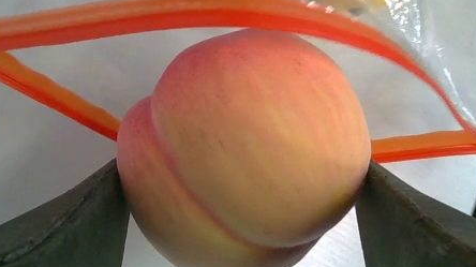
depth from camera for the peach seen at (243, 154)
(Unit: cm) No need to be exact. 10 cm or so.
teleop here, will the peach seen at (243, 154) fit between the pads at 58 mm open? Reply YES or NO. NO
